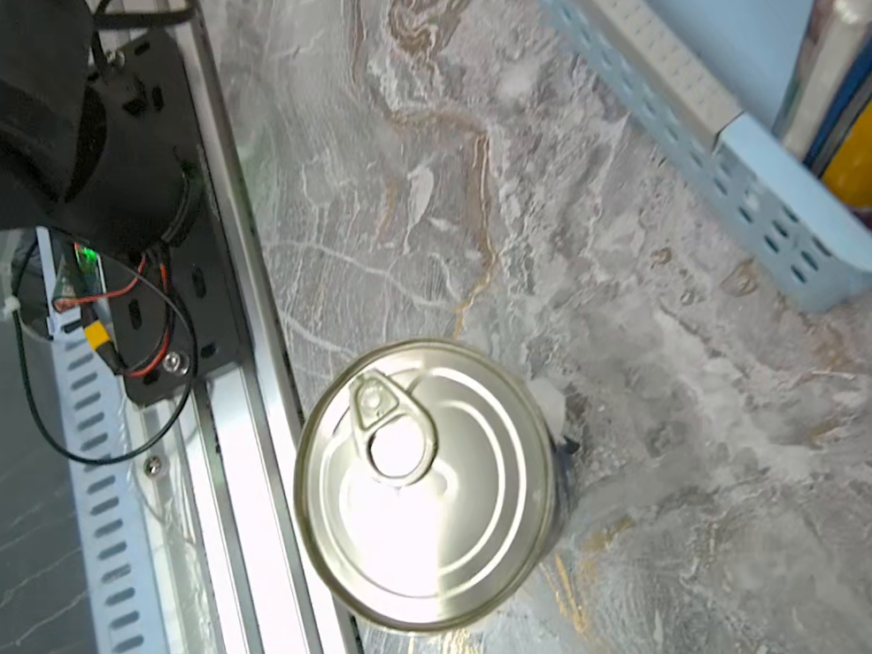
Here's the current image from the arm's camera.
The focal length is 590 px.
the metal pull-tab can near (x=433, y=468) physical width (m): 0.07
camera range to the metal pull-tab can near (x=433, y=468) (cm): 16
